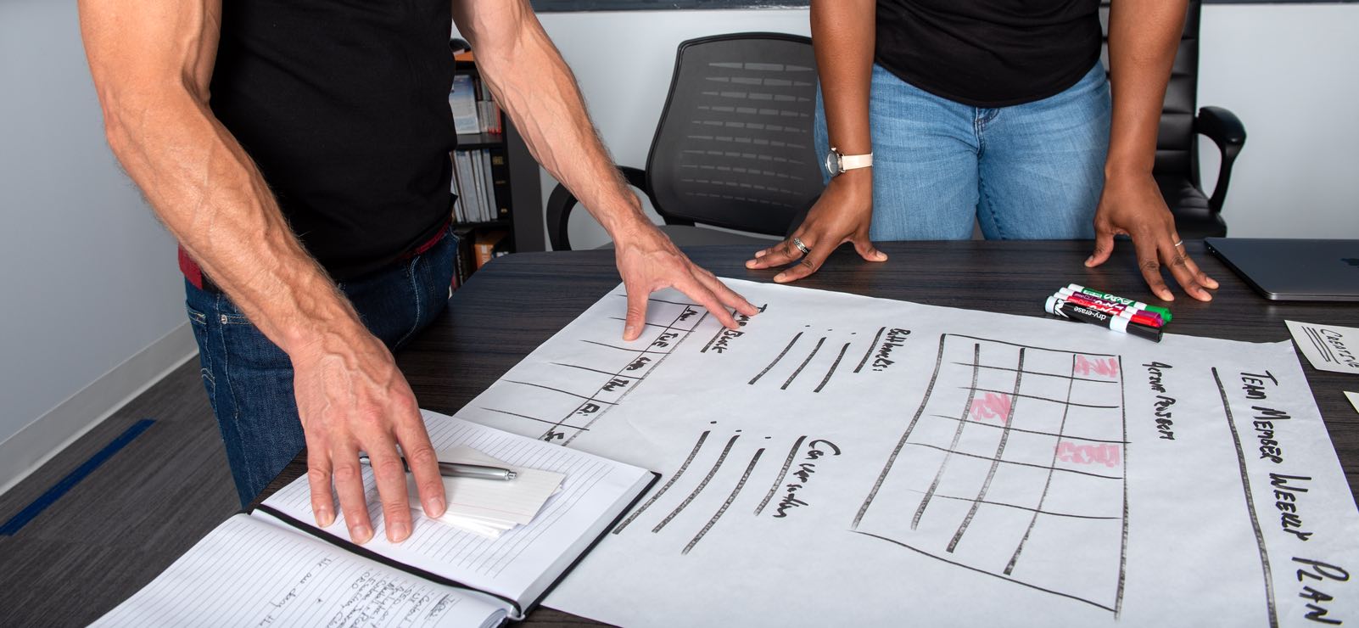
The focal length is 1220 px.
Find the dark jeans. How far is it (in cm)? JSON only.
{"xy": [269, 368], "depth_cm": 120.9}
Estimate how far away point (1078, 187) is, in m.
1.561
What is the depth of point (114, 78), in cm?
97.6
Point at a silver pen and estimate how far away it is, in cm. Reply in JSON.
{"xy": [461, 469], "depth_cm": 97.1}
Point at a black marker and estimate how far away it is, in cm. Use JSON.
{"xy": [1101, 318], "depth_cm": 120.2}
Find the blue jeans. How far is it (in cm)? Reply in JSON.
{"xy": [984, 162], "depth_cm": 162.1}
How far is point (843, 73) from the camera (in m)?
1.499
